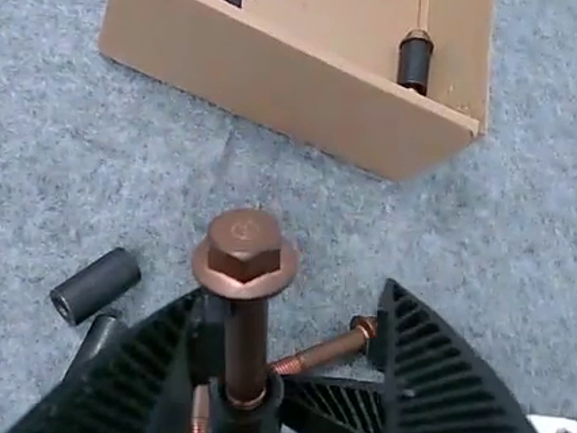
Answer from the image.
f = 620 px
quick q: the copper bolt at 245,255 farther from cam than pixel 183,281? no
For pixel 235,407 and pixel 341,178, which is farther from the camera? pixel 341,178
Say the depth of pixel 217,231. 11.8cm
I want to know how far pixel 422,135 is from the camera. 31.1cm
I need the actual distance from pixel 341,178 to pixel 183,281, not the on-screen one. 10.6cm
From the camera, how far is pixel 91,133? 29.3cm
